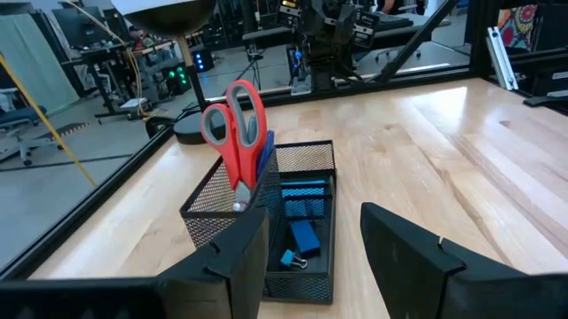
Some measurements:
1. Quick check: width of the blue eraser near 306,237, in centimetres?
It's about 2.2 cm across.
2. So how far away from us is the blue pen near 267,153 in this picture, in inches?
11.0 in or so.
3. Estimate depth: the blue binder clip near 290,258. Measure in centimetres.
Depth: 28.3 cm.
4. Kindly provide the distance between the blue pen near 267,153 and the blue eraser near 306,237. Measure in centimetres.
Best guess: 9.9 cm.
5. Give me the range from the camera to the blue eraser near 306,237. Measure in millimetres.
Somewhere near 304 mm.
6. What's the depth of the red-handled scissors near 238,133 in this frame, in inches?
Looks like 10.8 in.
